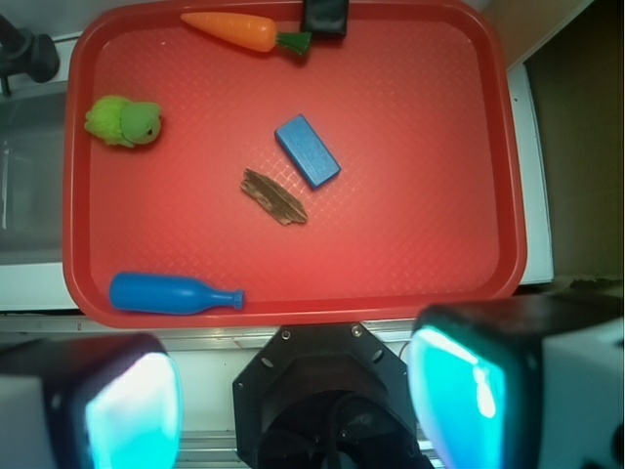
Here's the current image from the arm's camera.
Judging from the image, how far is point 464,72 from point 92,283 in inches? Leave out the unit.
15.4
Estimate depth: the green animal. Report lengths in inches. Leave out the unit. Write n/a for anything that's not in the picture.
10.3
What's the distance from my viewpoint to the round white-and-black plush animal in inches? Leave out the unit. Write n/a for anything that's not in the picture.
n/a
